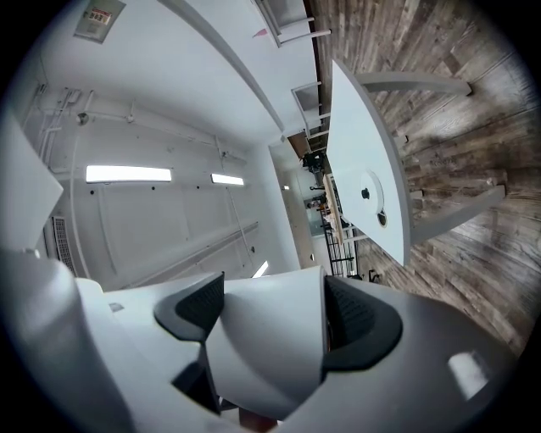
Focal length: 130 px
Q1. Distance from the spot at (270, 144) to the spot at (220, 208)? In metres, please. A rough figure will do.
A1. Best guess: 2.67 metres.

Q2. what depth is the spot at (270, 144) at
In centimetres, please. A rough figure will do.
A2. About 396 centimetres.

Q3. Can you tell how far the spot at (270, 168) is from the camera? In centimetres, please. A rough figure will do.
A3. Around 417 centimetres.

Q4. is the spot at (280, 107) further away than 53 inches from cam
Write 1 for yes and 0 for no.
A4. 1

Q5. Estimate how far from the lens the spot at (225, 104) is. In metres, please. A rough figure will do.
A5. I'd estimate 2.00 metres.

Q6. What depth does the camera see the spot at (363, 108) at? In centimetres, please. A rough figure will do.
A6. 20 centimetres, roughly.

